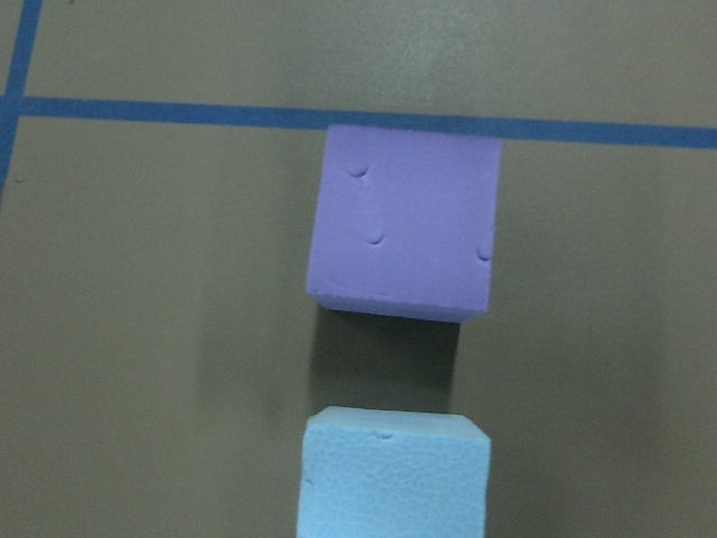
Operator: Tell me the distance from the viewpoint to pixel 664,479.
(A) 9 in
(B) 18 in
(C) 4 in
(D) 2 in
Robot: (A)
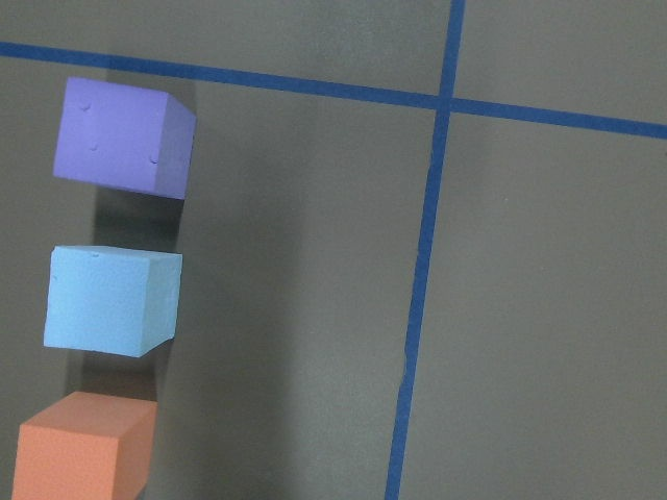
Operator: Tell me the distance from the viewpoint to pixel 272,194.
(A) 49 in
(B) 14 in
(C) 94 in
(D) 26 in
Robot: (B)
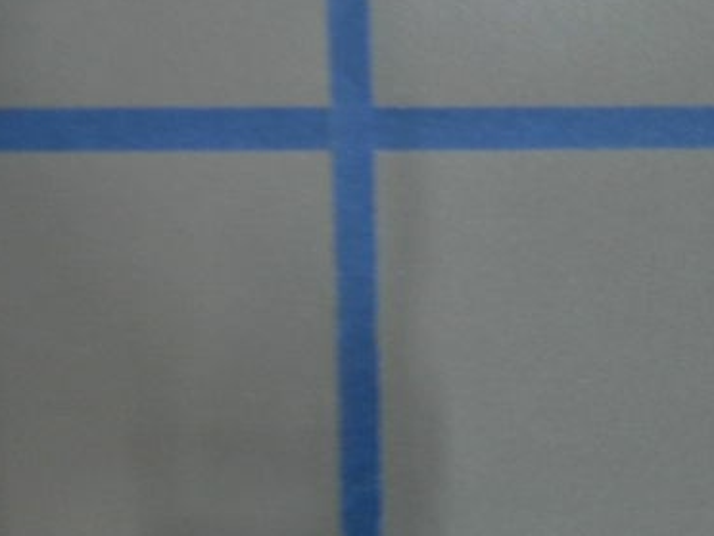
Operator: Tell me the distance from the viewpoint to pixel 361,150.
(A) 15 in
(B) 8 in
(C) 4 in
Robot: (B)
